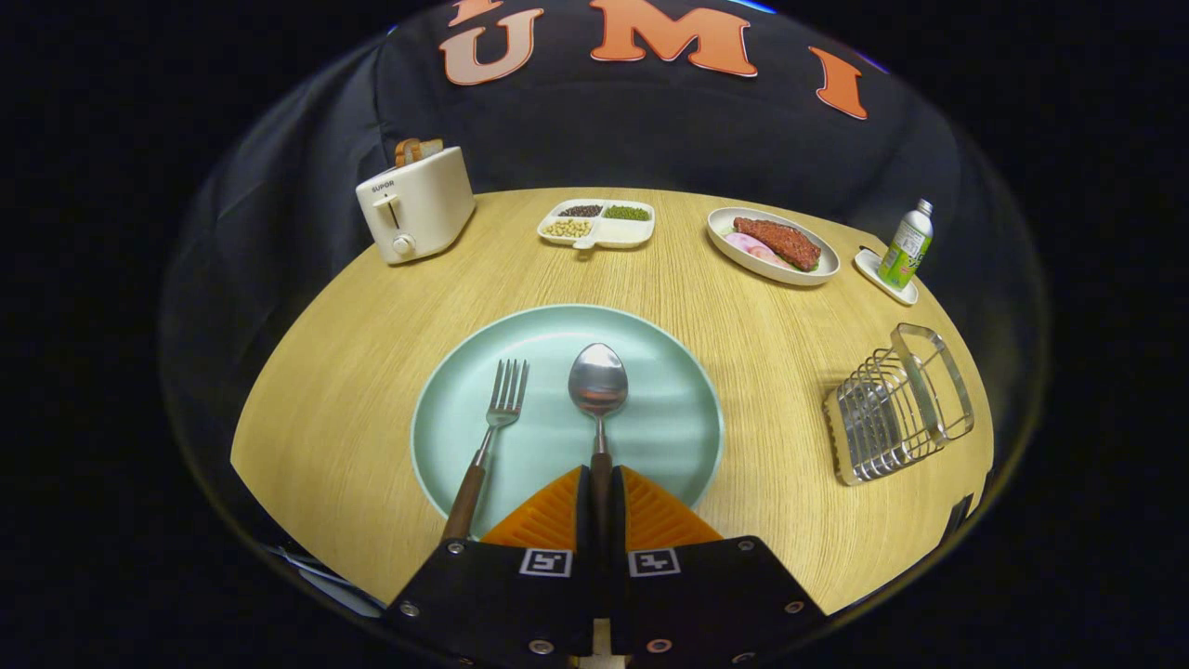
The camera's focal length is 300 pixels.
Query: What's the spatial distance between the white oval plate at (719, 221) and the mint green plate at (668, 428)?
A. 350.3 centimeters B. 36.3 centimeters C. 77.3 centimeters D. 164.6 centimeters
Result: B. 36.3 centimeters
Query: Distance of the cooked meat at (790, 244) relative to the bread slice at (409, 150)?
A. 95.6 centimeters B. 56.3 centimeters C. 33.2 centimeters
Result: B. 56.3 centimeters
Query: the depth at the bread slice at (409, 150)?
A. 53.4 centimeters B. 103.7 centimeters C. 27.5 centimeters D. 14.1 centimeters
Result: C. 27.5 centimeters
